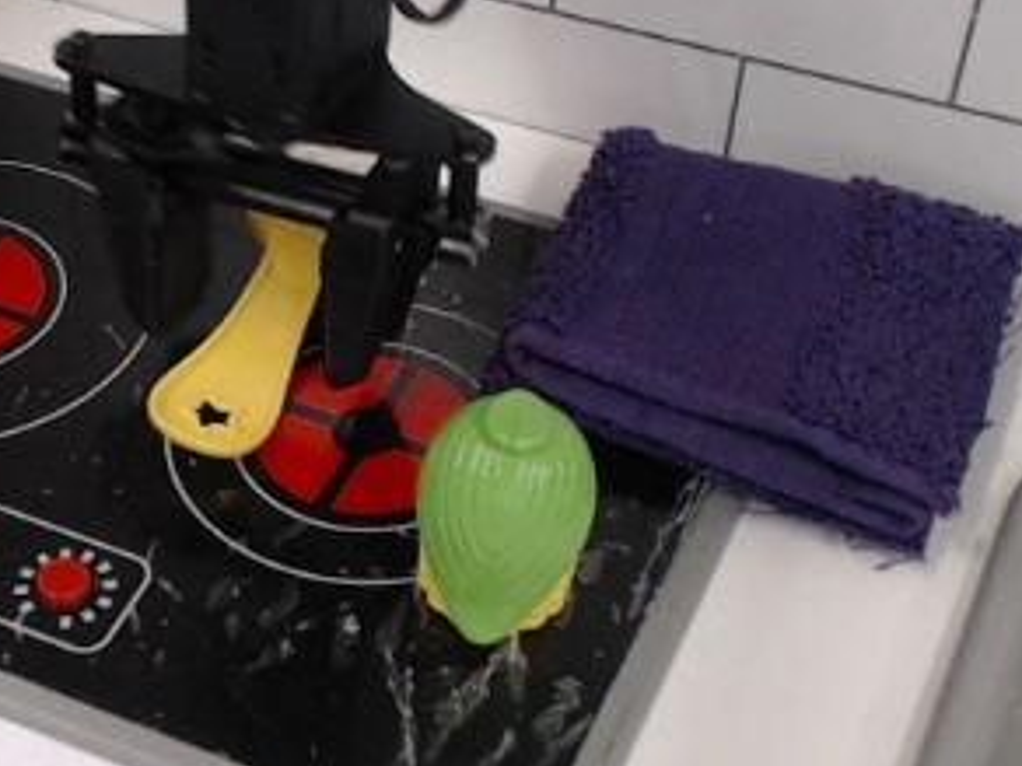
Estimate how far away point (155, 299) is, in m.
0.493
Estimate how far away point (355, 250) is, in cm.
45.5
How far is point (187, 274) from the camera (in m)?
0.506
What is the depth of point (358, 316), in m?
0.466
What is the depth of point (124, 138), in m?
0.471
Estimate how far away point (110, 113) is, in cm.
48.5
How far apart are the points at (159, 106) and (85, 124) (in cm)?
1.9
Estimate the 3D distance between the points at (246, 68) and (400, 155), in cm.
3.7
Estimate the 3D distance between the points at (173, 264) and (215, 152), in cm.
3.5
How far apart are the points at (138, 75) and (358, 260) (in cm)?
6.3
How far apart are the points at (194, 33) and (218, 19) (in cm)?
0.7
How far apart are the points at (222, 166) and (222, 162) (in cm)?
0.1
